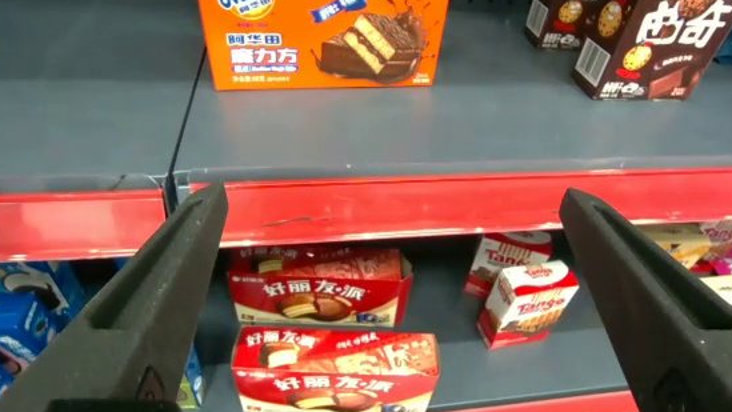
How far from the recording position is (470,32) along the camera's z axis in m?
0.42

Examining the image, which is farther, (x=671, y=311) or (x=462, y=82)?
(x=462, y=82)

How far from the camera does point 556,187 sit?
0.28 meters

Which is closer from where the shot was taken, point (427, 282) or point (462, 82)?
point (462, 82)

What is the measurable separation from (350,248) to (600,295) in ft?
1.52

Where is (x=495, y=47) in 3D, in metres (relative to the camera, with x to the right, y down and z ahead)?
(0.118, -0.145, 0.403)

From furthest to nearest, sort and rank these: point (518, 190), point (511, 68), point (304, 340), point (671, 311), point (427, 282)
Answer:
point (427, 282), point (304, 340), point (511, 68), point (518, 190), point (671, 311)

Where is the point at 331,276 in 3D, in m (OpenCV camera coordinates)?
(-0.043, 0.086, 0.530)

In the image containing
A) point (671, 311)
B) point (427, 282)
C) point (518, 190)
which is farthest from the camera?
point (427, 282)

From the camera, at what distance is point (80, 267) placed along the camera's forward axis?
1.969ft

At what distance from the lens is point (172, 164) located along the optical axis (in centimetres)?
25.4

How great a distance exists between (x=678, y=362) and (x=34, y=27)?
1.556 feet

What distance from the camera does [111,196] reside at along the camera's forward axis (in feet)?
0.78

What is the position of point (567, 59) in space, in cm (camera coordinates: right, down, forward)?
(18.0, -13.2, 39.6)

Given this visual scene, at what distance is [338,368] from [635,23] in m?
0.40

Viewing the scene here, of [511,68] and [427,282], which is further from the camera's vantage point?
[427,282]

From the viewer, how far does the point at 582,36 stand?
0.40m

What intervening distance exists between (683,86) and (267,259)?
45.3 cm

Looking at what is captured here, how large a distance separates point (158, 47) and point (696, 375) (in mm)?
394

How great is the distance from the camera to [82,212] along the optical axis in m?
0.24

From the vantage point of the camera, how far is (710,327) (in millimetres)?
79

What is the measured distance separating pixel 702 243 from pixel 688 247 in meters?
0.01

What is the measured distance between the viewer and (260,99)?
30.8 cm
